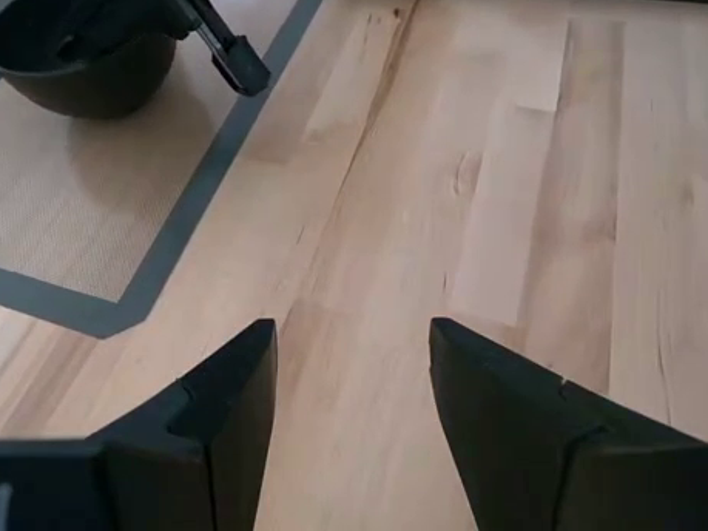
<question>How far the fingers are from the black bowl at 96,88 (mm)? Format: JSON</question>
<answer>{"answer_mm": 330}</answer>
